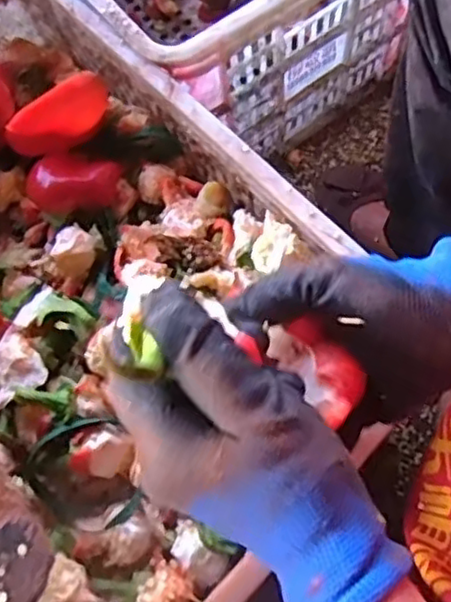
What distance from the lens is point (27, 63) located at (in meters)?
0.635

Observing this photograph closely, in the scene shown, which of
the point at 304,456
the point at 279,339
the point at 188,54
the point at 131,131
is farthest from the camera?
the point at 131,131

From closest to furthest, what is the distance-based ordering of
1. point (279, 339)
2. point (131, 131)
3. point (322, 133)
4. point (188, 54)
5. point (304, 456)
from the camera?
point (304, 456)
point (279, 339)
point (188, 54)
point (131, 131)
point (322, 133)

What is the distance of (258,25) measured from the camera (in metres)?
0.545

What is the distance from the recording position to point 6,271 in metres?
0.601

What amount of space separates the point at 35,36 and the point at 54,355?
0.332 meters

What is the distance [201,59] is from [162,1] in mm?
368

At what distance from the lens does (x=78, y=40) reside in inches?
23.58

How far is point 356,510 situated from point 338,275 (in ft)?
0.365

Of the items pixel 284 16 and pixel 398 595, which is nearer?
pixel 398 595

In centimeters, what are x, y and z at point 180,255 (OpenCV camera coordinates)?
(-3.7, -3.9, 55.6)

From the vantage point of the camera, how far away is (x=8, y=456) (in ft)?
1.737

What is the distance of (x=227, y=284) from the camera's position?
0.533 metres

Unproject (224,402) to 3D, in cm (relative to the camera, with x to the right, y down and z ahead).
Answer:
(0.0, 4.0, 28.2)

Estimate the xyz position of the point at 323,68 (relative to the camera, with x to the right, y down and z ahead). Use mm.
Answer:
(108, -258, 700)

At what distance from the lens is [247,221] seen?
519mm

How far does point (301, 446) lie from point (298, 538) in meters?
0.036

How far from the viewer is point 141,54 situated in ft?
1.717

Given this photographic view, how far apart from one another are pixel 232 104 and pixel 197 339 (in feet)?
1.329

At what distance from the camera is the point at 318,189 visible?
0.748 m

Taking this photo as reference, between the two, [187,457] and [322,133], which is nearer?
[187,457]

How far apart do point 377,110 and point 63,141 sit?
42.3 centimetres
